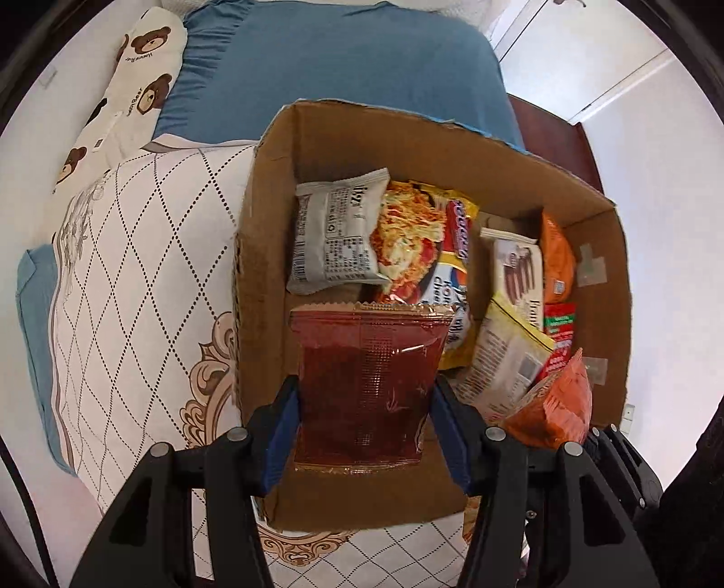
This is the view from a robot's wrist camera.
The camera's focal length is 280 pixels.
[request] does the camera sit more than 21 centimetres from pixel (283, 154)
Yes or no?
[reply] no
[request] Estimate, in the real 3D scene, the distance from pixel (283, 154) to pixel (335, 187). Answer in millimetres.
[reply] approximately 53 millimetres
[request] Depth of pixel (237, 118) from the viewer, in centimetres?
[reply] approximately 54.4 centimetres
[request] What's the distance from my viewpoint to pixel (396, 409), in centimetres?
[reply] approximately 10.6 centimetres
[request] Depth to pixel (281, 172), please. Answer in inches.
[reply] approximately 6.7 inches
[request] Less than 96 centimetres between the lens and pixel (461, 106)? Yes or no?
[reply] yes
